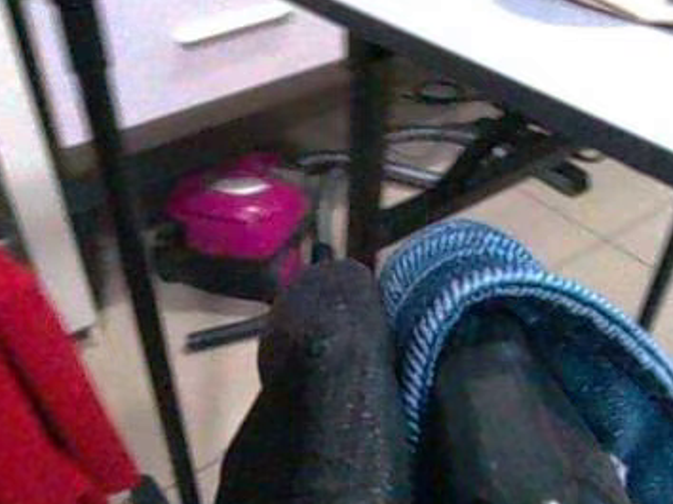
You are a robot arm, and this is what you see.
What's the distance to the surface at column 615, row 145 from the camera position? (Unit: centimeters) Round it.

It's about 33 centimeters away.

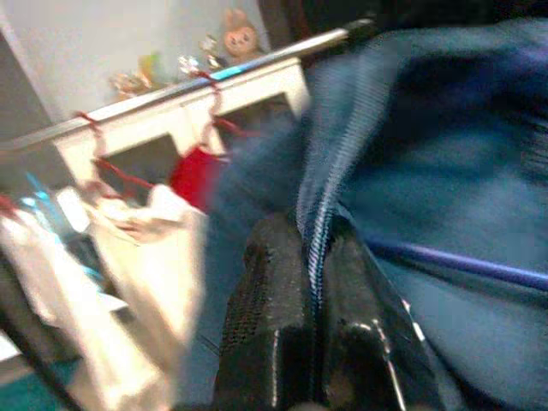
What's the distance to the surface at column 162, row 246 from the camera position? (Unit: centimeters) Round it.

It's about 52 centimeters away.

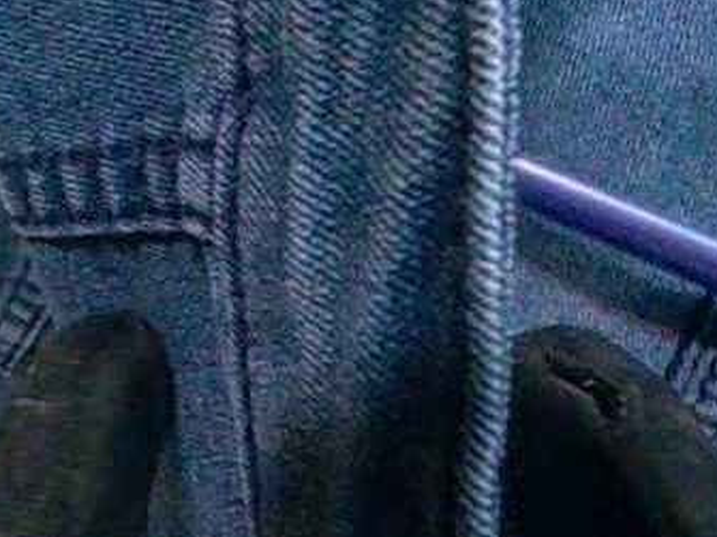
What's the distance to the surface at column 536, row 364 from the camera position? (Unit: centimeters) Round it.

It's about 8 centimeters away.

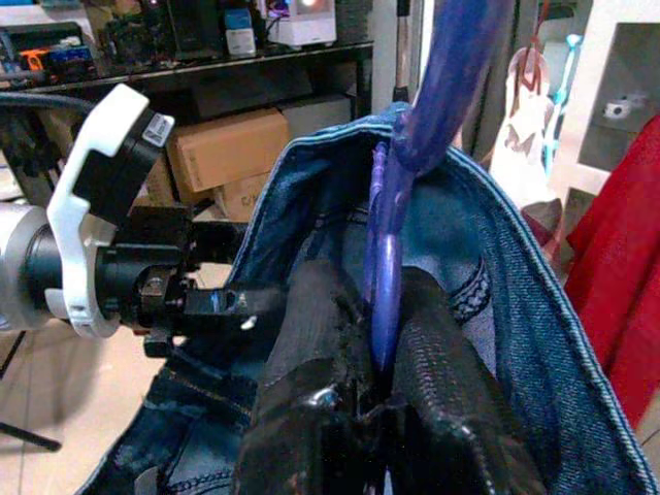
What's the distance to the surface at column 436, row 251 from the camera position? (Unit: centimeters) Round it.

It's about 13 centimeters away.

